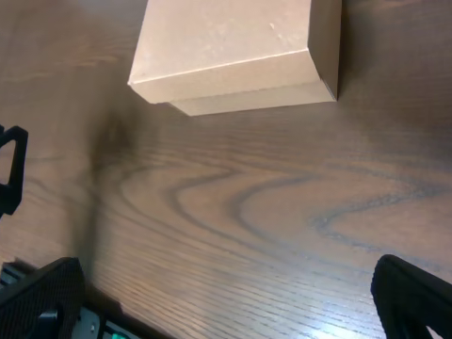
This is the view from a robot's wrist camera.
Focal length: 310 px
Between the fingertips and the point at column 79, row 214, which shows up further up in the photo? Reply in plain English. In the photo, the point at column 79, row 214 appears further up.
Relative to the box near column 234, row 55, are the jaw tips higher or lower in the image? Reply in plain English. In the image, the jaw tips appear lower than the box near column 234, row 55.
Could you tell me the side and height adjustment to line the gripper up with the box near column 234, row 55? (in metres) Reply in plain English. In the plane normal to the approach direction, the tool must move to align with the box near column 234, row 55 by 0.01 m right and 0.05 m up.
